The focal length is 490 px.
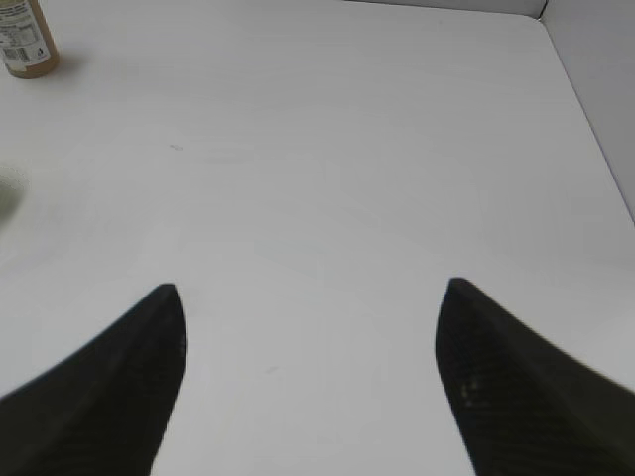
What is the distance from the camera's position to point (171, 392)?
4.30 inches

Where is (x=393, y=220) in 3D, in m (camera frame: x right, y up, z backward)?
(0.061, -0.001, -0.404)

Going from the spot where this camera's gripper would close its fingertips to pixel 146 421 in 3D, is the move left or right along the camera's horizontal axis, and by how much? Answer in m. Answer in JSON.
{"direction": "left", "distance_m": 0.032}

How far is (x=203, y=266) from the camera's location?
36.5 centimetres

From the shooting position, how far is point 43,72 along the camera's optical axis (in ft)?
1.59

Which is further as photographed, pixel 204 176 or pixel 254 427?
pixel 204 176

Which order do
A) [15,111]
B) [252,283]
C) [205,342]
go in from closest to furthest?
[205,342] < [252,283] < [15,111]

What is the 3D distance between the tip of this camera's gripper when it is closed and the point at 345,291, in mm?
241

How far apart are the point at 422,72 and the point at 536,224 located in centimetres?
21.6

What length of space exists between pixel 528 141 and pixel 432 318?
0.745 ft

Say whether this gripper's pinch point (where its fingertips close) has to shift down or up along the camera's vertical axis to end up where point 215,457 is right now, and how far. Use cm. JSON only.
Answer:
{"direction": "down", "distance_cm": 11.4}

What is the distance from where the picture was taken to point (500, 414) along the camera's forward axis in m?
0.09

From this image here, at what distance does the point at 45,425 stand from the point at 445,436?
0.933 ft

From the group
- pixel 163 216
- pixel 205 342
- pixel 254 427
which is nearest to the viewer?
pixel 254 427

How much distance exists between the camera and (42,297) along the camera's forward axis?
0.34 m

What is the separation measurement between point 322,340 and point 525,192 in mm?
230

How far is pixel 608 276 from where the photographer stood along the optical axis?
383mm

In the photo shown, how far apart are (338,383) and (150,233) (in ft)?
0.60

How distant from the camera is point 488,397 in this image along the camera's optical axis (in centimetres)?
9.4

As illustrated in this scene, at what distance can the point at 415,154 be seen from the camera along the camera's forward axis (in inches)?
17.87

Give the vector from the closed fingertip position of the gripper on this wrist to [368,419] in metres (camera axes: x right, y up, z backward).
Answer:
(0.032, -0.100, -0.184)

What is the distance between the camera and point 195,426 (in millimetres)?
297

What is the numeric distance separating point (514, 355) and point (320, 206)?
326 mm

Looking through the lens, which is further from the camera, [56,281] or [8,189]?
[8,189]

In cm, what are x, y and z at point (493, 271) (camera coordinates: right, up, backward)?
(13.5, -4.0, -37.9)

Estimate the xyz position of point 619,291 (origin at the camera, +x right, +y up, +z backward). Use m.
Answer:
(0.229, -0.054, -0.375)

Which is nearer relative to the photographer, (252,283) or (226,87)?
(252,283)
